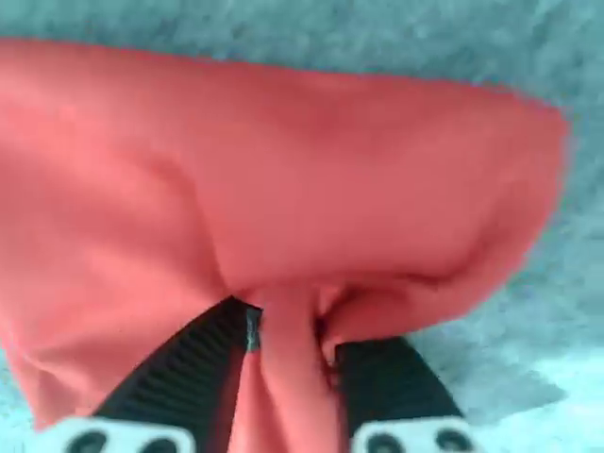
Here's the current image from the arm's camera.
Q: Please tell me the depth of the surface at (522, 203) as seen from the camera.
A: Its depth is about 9.9 cm.
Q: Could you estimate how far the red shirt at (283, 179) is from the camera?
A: I'd estimate 10.3 cm.
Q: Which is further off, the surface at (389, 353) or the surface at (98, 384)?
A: The surface at (98, 384) is more distant.
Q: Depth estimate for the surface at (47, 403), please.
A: Around 14.1 cm.
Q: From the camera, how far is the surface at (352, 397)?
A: About 8.8 cm from the camera.
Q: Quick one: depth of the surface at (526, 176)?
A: It's about 9.6 cm away.
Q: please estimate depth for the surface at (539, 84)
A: I'd estimate 9.4 cm.
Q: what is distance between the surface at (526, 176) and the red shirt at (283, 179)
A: Roughly 5.5 cm.
